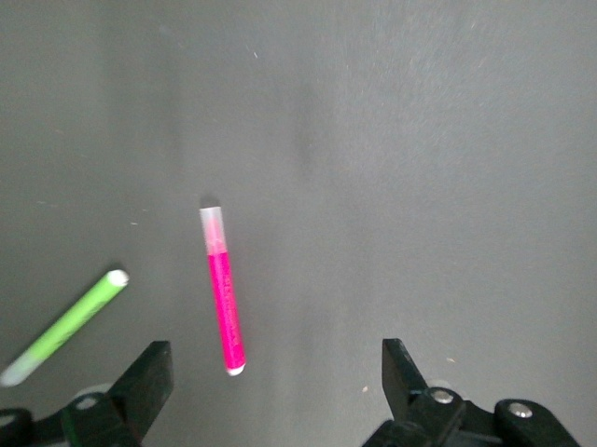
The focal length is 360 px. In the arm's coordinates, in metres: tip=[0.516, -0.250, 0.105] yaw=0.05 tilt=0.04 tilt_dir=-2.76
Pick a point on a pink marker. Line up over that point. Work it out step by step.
Pink marker: at (220, 270)
Spot straight below the gripper: (294, 291)
Gap right in the image ≈ -0.056 m
Gap up in the image ≈ 0.019 m
Image right, in the arm's axes = (cos(yaw), sin(yaw)) = (cos(0.05), sin(0.05)) = (0.999, 0.050)
Image up, in the arm's axes = (-sin(yaw), cos(yaw)) = (-0.050, 0.999)
Move = gap right × image right + gap up × image up = -0.056 × (0.999, 0.050) + 0.019 × (-0.050, 0.999) = (-0.057, 0.016) m
Goal = tip + move = (0.516, -0.250) + (-0.057, 0.016) = (0.459, -0.234) m
Distance to move = √((-0.057)² + 0.016²) = 0.059 m
Already lined up (within 0.02 m)? 0.059 ≥ 0.02, so no
